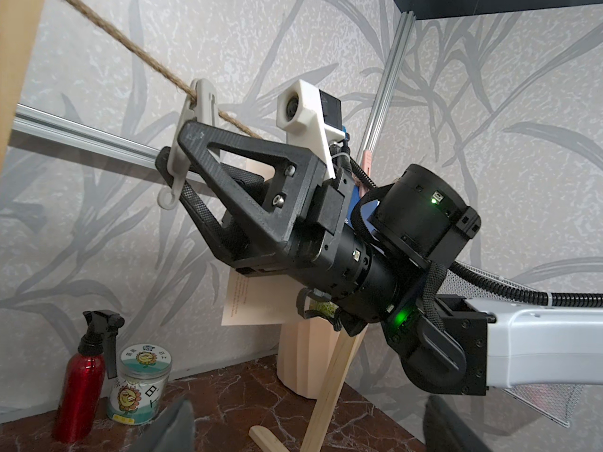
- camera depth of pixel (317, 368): 26.8 in.
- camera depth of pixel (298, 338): 27.0 in.
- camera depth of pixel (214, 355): 29.4 in.
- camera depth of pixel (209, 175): 6.6 in.
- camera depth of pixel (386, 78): 36.0 in.
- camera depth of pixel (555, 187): 26.0 in.
